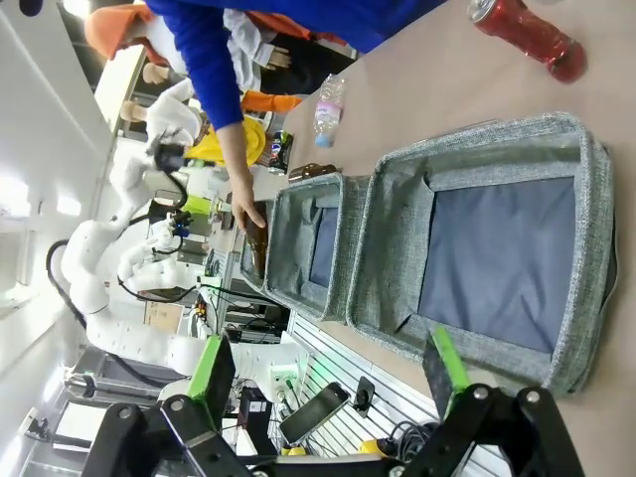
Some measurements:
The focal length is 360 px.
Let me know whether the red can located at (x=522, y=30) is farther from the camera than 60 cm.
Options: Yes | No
No
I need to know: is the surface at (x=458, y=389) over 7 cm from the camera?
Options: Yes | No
Yes
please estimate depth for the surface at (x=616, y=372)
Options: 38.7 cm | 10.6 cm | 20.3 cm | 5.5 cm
20.3 cm
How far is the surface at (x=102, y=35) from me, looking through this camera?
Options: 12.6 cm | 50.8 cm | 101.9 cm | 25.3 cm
101.9 cm
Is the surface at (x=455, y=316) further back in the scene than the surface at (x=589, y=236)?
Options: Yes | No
Yes
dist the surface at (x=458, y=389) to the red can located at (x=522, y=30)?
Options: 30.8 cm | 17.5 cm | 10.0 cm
30.8 cm
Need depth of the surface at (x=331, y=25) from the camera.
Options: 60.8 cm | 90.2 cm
60.8 cm
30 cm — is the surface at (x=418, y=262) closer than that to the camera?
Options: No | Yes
No
